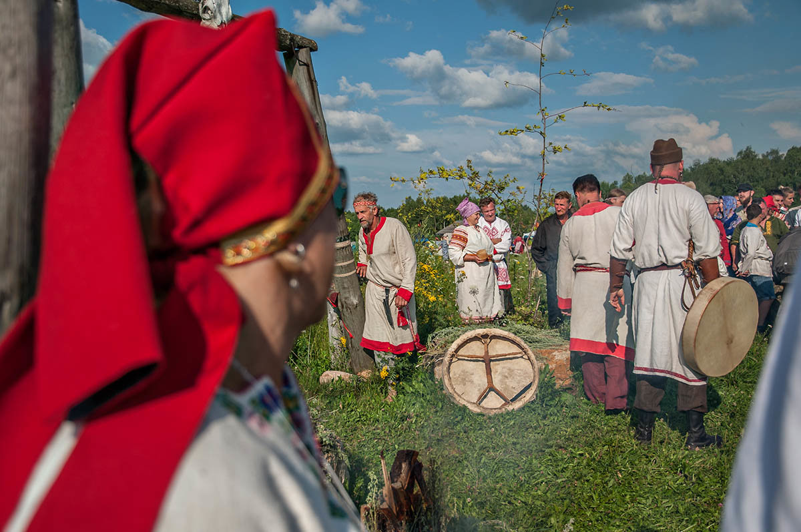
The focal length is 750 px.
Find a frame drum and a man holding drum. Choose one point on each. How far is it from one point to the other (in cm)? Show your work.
Frame drum: pixel (720, 326), depth ≈ 438.2 cm
Man holding drum: pixel (665, 288), depth ≈ 465.5 cm
Gap in the image plane ≈ 31.4 cm
Depth gap = 465.5 − 438.2 = 27.3 cm
Total distance = √(gap in the image plane² + depth gap²) = √(31.4² + 27.3²) = 41.6 cm
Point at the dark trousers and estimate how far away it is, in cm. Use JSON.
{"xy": [657, 392], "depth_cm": 477.5}
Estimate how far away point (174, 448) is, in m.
1.82
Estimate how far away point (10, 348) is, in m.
1.90
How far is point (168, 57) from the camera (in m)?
1.95
